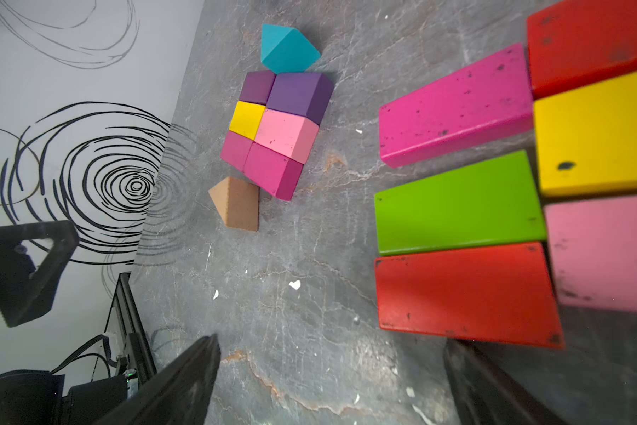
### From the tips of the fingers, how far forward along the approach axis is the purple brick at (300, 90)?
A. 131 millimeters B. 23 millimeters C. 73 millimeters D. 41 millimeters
A.

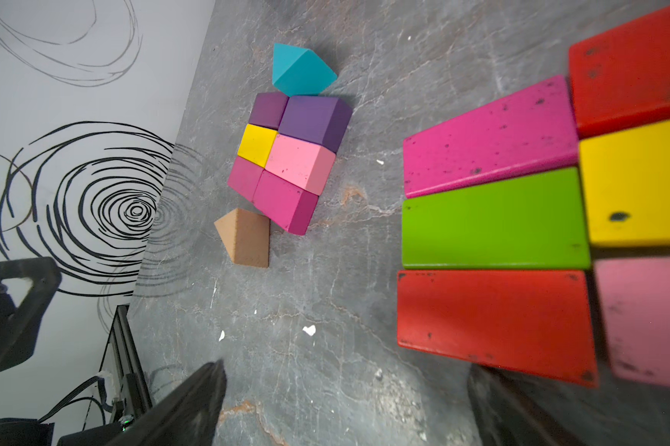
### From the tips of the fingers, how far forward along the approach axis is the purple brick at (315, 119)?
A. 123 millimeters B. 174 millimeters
A.

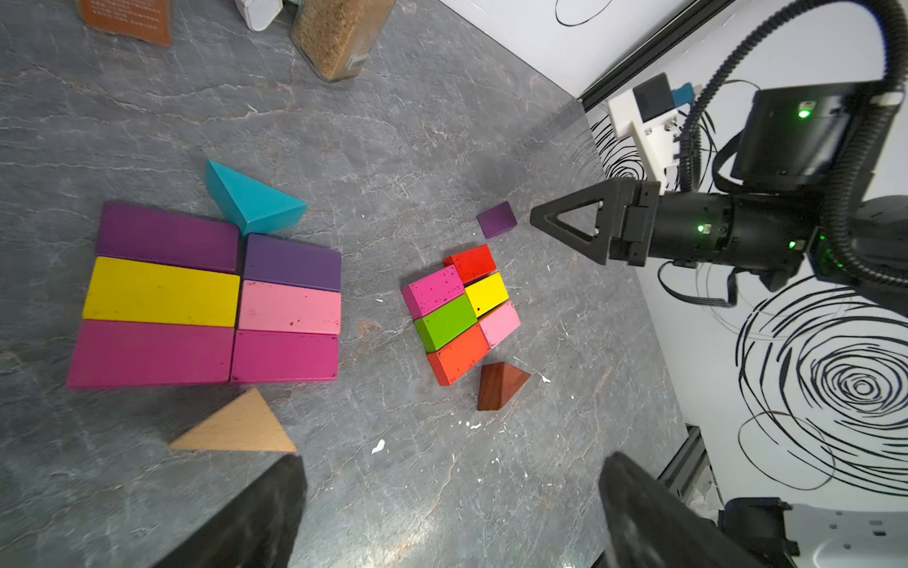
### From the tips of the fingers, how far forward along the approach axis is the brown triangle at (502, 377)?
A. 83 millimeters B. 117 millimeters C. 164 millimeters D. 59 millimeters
C.

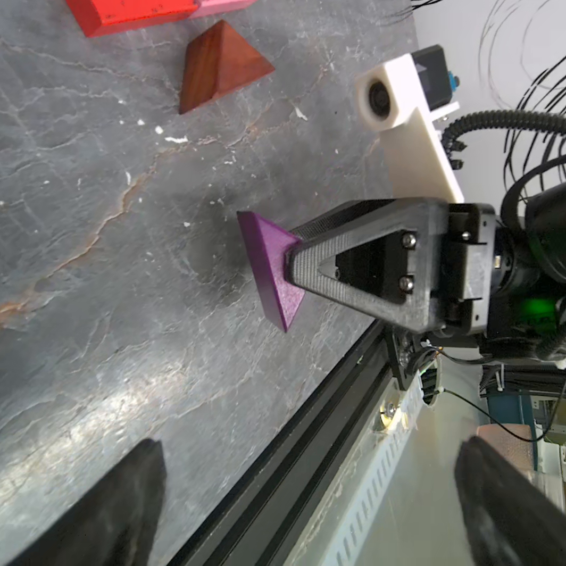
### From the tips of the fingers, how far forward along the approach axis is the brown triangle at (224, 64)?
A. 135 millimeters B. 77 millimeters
A.

